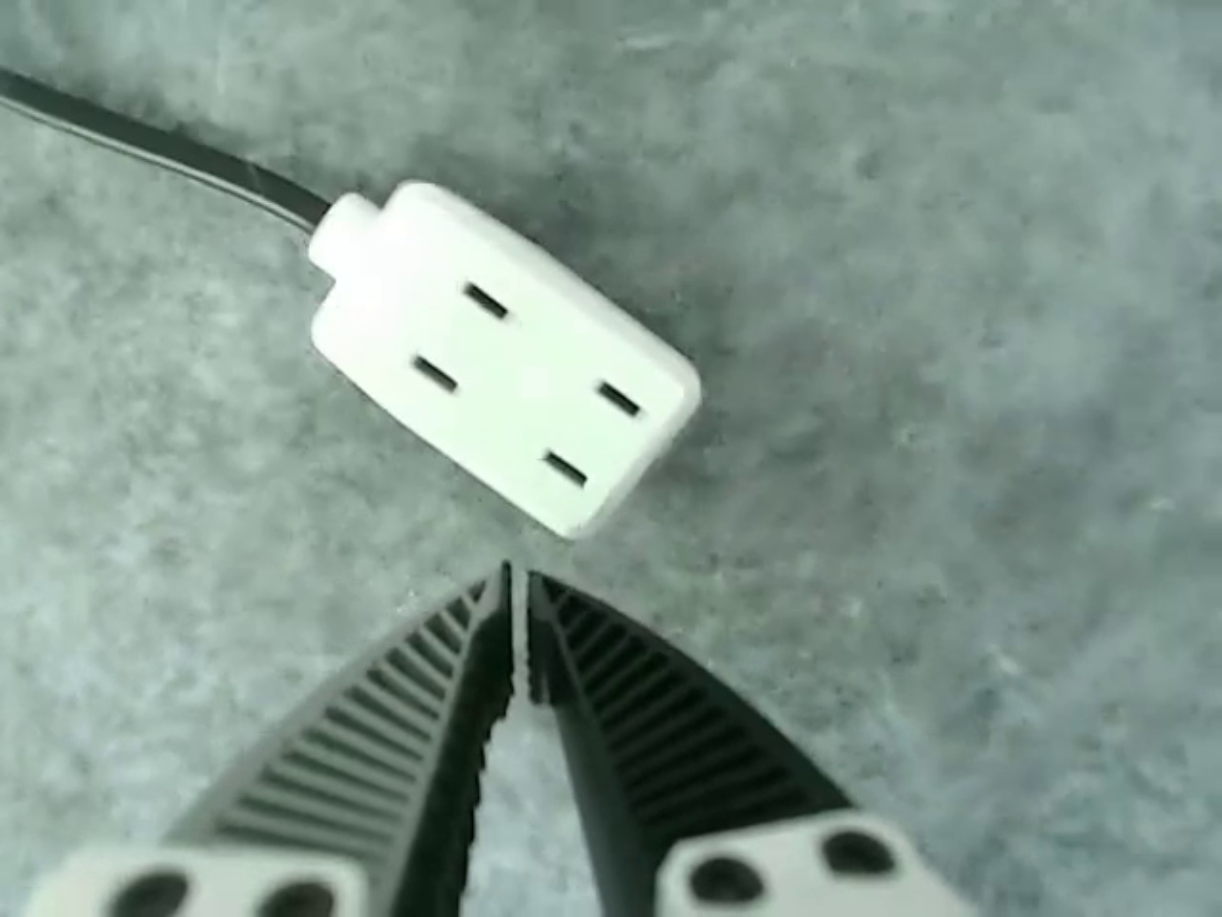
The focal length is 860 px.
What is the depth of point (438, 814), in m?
0.086
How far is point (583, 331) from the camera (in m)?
0.108
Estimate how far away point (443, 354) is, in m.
0.111
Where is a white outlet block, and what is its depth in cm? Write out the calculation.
Location: (505, 384)
Endpoints: (322, 224), (645, 467)
Size in the image = √((645 − 322)² + (467 − 224)²) = 404 px
Actual size ≈ 5.1 cm
Distance = focal length × actual size ÷ size in the image = 860 × 5.1 ÷ 404 = 10.9 cm
